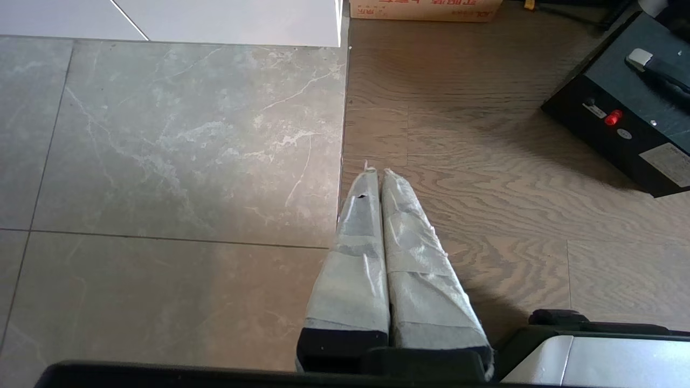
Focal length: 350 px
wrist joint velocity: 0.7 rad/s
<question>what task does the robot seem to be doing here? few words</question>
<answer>No clear task, just facing the floor</answer>
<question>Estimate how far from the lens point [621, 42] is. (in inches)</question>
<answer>roughly 23.0 inches</answer>
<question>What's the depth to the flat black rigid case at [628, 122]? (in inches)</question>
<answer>roughly 22.8 inches</answer>
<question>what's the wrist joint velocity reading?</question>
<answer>0.7 rad/s</answer>
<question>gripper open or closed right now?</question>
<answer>Closed, or very nearly</answer>
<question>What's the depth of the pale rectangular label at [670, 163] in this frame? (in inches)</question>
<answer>roughly 22.8 inches</answer>
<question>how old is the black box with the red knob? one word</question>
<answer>Unknown</answer>
